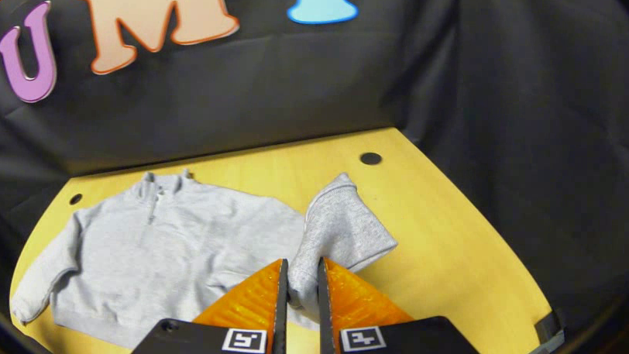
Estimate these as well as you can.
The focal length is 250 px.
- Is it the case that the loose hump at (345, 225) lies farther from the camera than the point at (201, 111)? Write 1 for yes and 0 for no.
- 0
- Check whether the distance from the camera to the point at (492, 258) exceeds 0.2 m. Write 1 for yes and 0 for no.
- 1
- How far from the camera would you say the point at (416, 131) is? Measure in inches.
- around 31.1 in
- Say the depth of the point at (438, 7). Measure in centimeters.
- around 52.2 cm
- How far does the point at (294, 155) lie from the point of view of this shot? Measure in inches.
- around 24.7 in
